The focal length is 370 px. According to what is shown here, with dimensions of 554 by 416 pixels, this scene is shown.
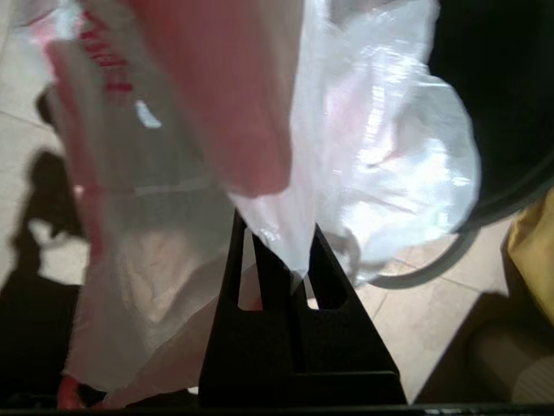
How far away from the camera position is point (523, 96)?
30.9 centimetres

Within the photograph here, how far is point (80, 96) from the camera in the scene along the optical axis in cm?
25.7

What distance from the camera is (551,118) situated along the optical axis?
0.957 feet

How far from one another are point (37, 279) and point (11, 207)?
98 mm

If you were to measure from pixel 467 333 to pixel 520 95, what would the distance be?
50.0 centimetres

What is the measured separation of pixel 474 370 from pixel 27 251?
2.434 ft

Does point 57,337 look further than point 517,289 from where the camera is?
No

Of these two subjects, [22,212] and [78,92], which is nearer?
[78,92]

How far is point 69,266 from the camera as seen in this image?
1.472 feet

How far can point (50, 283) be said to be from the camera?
17.62 inches

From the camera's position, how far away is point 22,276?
43.6 cm

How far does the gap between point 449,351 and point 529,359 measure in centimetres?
11.3

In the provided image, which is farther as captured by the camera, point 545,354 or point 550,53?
point 545,354

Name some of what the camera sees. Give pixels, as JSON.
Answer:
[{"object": "new bag", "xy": [195, 145]}]

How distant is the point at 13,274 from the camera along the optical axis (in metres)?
0.432

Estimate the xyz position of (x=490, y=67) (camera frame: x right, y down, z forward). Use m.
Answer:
(0.181, -0.120, 0.334)

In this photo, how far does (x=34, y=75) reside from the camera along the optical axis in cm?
38.2

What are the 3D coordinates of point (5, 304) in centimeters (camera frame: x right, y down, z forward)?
(-34.3, 12.2, 43.8)
